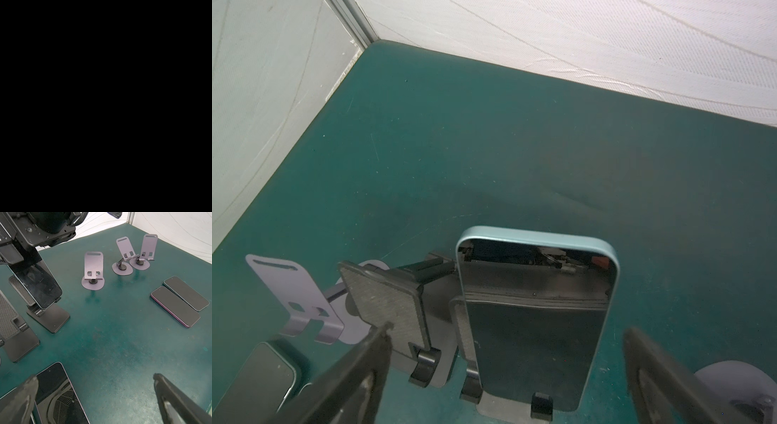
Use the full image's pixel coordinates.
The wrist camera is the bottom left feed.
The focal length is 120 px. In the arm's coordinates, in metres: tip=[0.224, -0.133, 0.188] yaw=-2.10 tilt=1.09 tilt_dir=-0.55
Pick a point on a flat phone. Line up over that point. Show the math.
Flat phone: at (60, 395)
Where the gripper would land: (90, 397)
Error right in the picture ≈ -0.062 m
Error up in the picture ≈ 0.003 m
Picture right, in the arm's axes = (cos(yaw), sin(yaw)) = (cos(-2.10), sin(-2.10)) = (-0.505, -0.863)
Picture up, in the arm's axes = (-sin(yaw), cos(yaw)) = (0.863, -0.505)
Move = error right × picture right + error up × picture up = -0.062 × (-0.505, -0.863) + 0.003 × (0.863, -0.505) = (0.034, 0.052) m
New position = tip + move = (0.224, -0.133) + (0.034, 0.052) = (0.258, -0.081) m
Distance to move = √(0.034² + 0.052²) = 0.062 m
Lined up already (within 0.02 m)? 0.062 ≥ 0.02, so no
